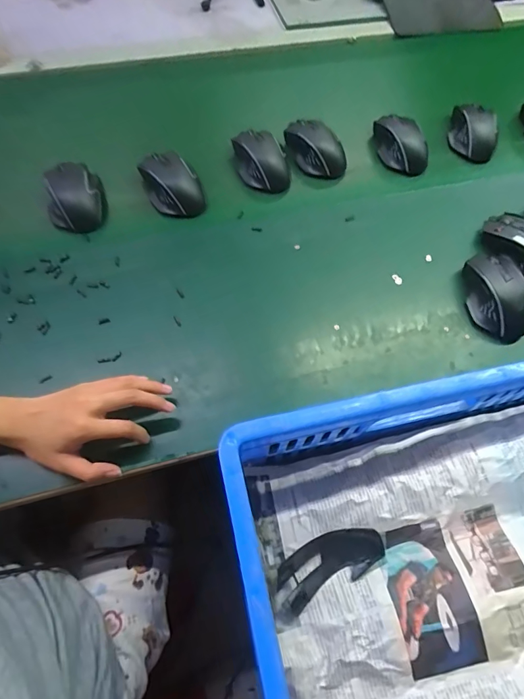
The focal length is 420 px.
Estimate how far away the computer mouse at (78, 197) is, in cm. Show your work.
Opposite edges: (75, 162), (75, 233)
True size ≈ 10.1 cm
Size in the image = 233 − 162 = 71 px
Depth = focal length × true size / size in the image = 420 × 10.1 / 71 = 59.7 cm
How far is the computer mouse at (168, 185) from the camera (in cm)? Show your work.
Opposite edges: (164, 152), (185, 218)
True size ≈ 10.0 cm
Size in the image = √((185 − 164)² + (218 − 152)²) = 69 px
Depth = focal length × true size / size in the image = 420 × 10.0 / 69 = 60.9 cm
